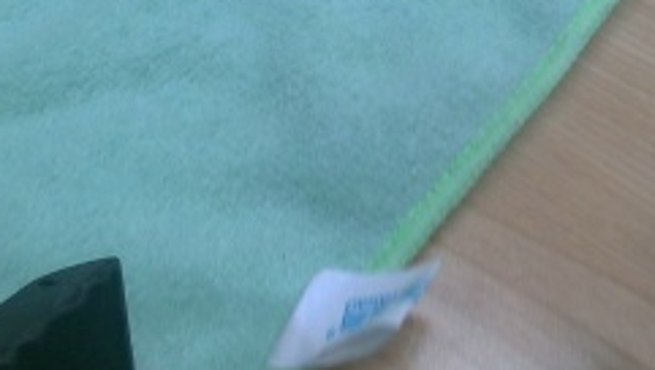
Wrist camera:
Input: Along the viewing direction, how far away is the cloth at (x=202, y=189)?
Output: Somewhere near 138 millimetres.
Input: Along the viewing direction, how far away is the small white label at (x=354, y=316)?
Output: Somewhere near 119 millimetres.
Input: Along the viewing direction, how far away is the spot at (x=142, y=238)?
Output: Somewhere near 132 millimetres.
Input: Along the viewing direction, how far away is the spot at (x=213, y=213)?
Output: Somewhere near 134 millimetres.
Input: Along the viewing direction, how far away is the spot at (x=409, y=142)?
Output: Somewhere near 140 millimetres.
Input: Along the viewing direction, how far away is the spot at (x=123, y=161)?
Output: Somewhere near 144 millimetres.
